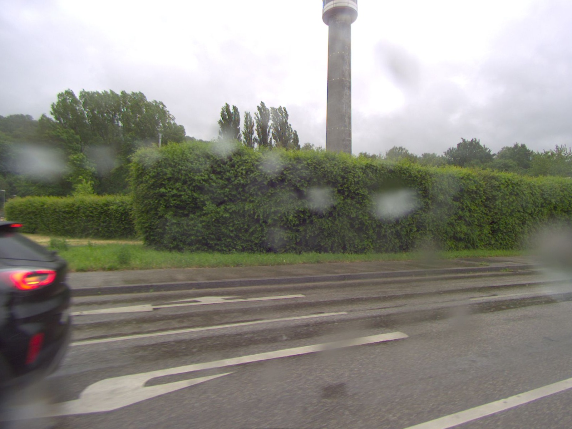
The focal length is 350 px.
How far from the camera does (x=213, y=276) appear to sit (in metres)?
12.6

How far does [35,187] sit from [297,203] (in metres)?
81.1

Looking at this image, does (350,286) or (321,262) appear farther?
(350,286)

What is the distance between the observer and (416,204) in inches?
601

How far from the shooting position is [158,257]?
10295 mm

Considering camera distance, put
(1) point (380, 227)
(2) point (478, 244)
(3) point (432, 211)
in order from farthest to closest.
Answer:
1. (2) point (478, 244)
2. (3) point (432, 211)
3. (1) point (380, 227)

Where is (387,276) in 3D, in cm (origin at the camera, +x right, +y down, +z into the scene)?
(290, 170, 1013)

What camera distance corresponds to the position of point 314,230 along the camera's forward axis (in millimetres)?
13518

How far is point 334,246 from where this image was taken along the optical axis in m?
13.9

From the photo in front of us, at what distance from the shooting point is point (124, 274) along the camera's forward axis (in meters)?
9.24

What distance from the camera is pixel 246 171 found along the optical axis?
12.8 metres

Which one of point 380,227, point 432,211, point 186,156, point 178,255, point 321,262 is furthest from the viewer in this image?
point 432,211

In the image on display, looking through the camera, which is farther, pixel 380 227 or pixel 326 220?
pixel 380 227

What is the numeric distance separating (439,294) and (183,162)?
40.4ft

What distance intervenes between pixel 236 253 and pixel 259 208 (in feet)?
5.68

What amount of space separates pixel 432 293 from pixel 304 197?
733cm

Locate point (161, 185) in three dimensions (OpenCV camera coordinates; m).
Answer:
(-4.64, -1.04, 13.03)

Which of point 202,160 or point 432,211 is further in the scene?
point 432,211

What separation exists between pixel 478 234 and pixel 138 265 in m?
15.5

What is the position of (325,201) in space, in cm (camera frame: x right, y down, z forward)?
(152, -49, 1375)

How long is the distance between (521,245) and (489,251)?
4.78 m

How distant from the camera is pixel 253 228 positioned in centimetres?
1300

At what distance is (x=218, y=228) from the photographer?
503 inches
